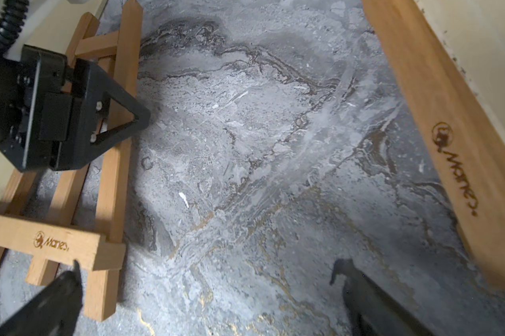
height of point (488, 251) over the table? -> ~4.2 centimeters.
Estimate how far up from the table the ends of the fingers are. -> ~8.7 centimeters.
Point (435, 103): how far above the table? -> ~5.2 centimeters.
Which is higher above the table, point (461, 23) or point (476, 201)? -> Point (461, 23).
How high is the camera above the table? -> ~18.8 centimeters.
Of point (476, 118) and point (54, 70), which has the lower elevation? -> Point (476, 118).
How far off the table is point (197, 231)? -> ~0.0 centimeters.
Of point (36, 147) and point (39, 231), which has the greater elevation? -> Point (36, 147).
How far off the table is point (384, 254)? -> ~0.0 centimeters.
